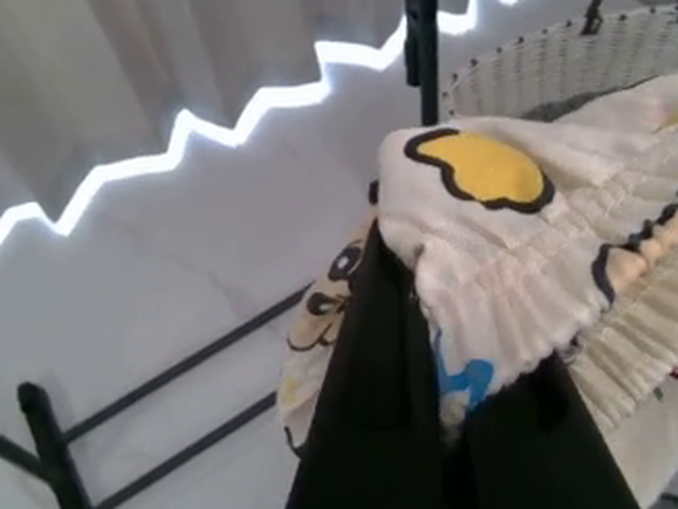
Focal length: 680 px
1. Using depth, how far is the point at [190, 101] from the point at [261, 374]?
Roughly 0.67 metres
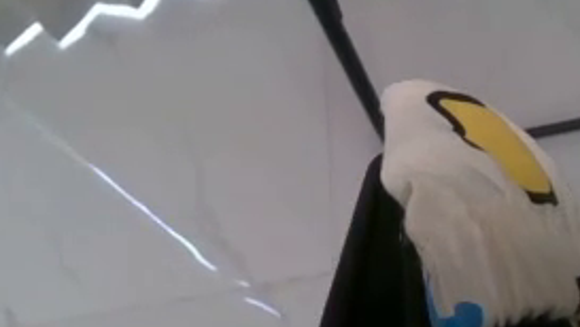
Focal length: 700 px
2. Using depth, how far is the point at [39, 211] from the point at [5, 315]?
Roughly 0.22 metres
